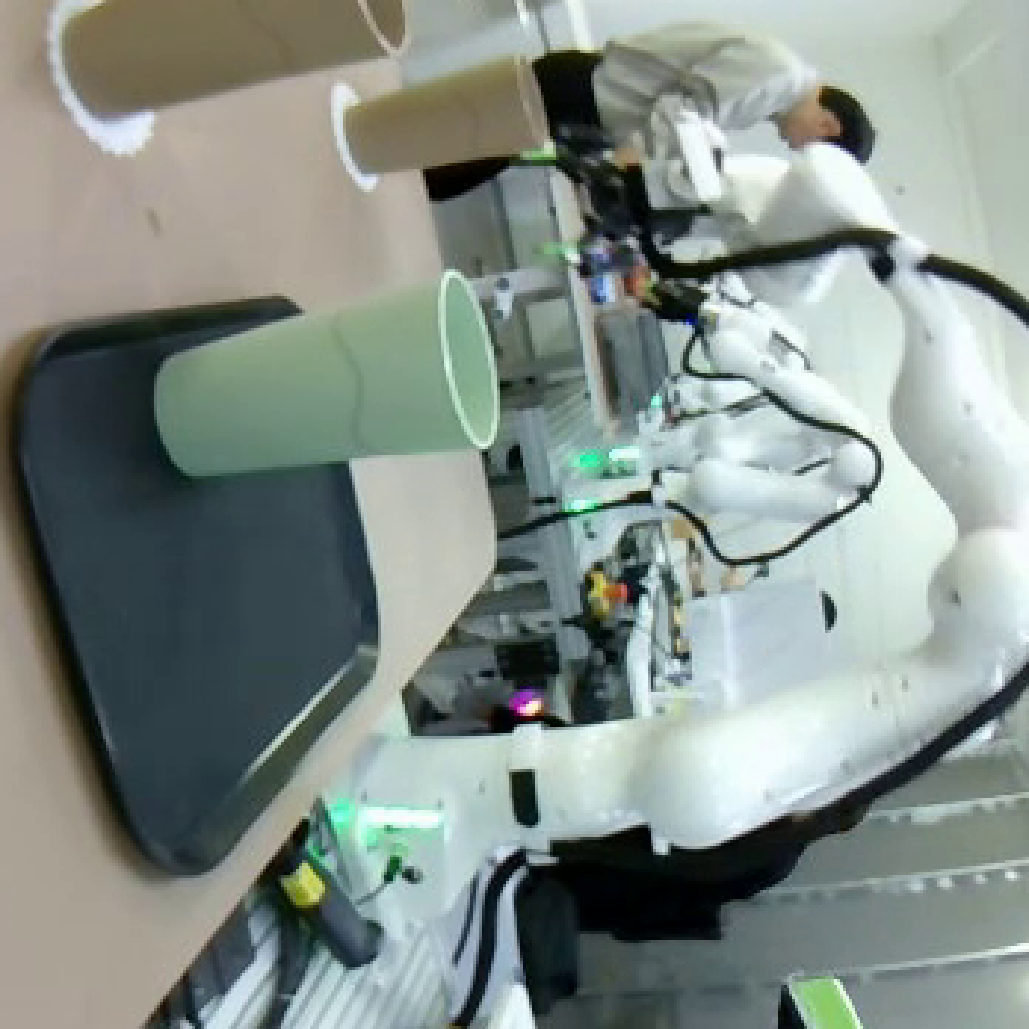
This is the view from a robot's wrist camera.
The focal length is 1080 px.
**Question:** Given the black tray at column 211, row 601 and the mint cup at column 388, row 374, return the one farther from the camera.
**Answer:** black tray

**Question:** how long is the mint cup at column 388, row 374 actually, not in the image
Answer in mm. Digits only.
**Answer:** 171

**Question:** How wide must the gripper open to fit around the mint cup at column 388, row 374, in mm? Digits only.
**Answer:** 73

